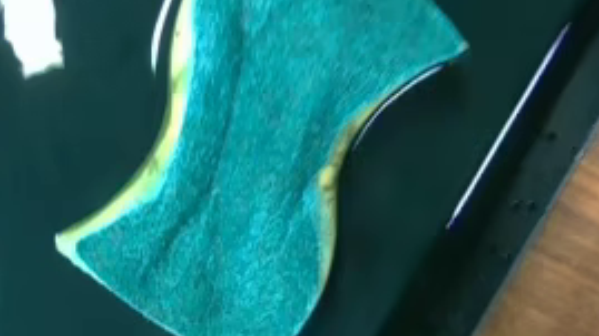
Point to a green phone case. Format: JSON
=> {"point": null}
Where in the image do you see the green sponge, and how far from the camera (in m)? Format: JSON
=> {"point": [257, 123], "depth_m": 0.186}
